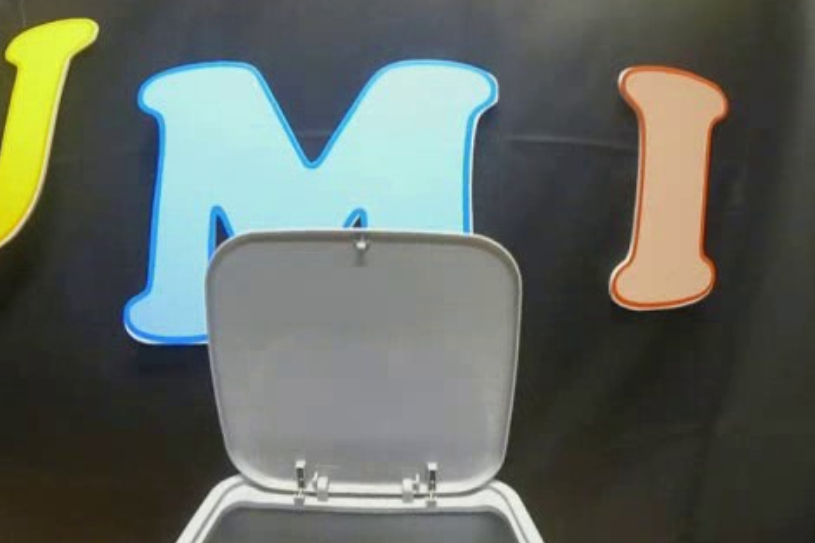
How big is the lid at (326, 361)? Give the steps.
Real size ~ 19.9 cm
Edges: (212, 361), (514, 361)
Size in the image = 514 - 212 = 302 px
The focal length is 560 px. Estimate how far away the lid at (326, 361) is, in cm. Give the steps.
Depth = focal length * real size / size in the image = 560 * 19.9 / 302 = 36.9 cm
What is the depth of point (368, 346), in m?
0.345
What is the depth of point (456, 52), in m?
0.522
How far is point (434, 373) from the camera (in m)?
0.354
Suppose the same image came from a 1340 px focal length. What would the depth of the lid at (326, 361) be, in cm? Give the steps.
Depth = focal length * real size / size in the image = 1340 * 19.9 / 302 = 88.3 cm
